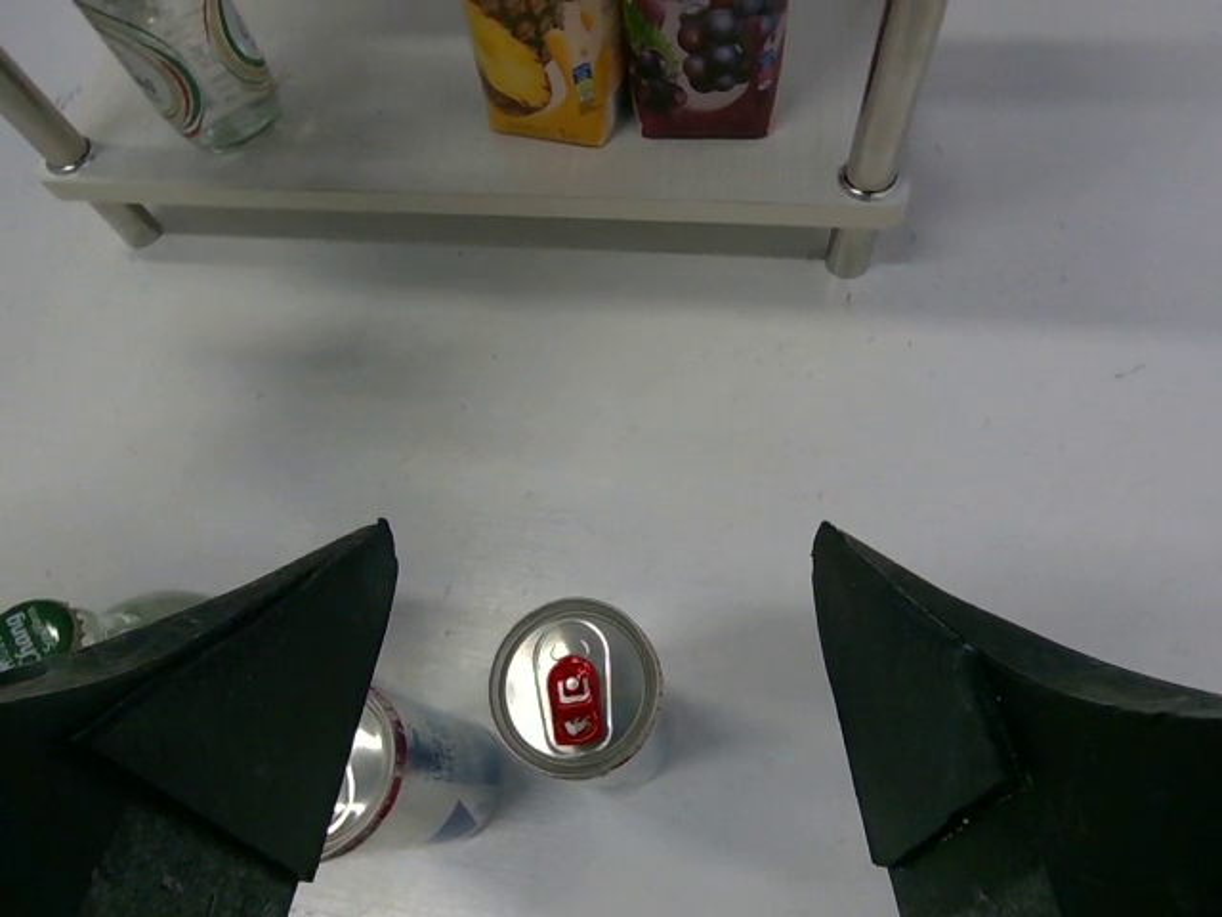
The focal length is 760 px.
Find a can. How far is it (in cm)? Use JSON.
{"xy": [575, 686], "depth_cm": 22.1}
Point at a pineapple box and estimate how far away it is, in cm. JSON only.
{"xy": [548, 56], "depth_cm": 35.6}
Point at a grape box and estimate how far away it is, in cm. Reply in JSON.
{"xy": [701, 56], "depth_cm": 35.3}
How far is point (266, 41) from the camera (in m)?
0.471
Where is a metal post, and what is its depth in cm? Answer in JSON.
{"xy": [909, 29], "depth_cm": 30.0}
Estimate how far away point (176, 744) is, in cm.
8.1
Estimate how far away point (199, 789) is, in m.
0.085
